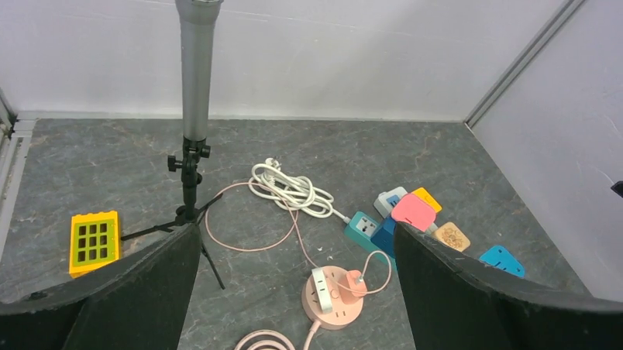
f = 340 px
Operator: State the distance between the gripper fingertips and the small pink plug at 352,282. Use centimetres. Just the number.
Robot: 41.3
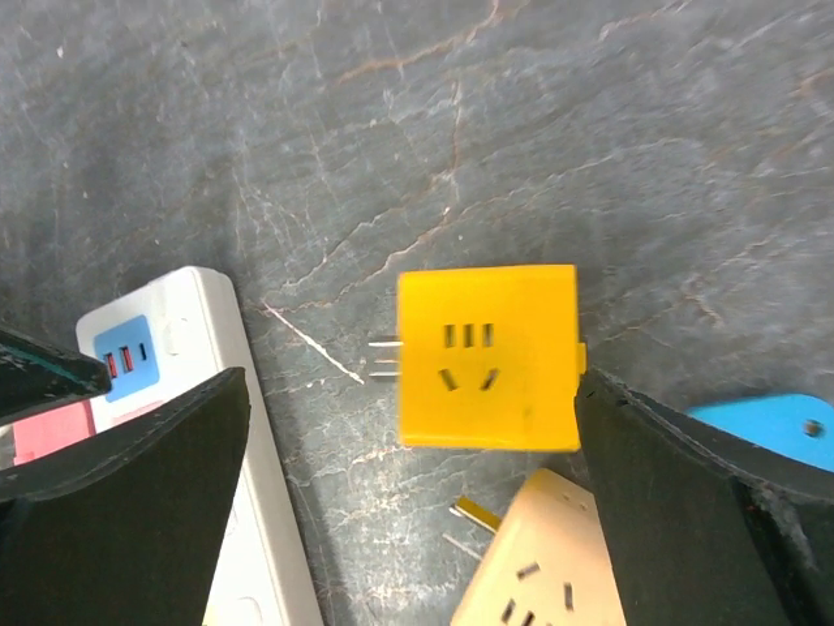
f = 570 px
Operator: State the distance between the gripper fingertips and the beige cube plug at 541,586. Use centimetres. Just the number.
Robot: 8.0
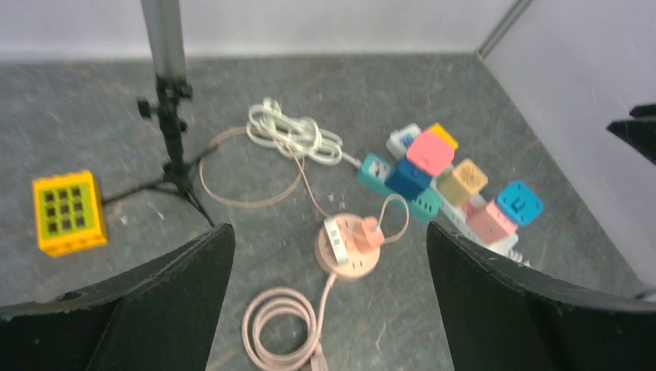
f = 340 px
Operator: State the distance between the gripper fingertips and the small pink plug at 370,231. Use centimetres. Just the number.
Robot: 34.9
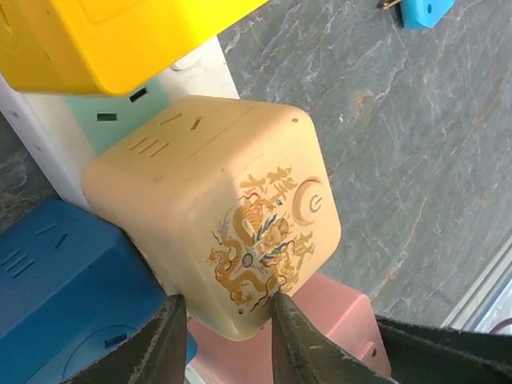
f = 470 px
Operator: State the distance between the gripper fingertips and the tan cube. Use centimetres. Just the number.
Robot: 4.5
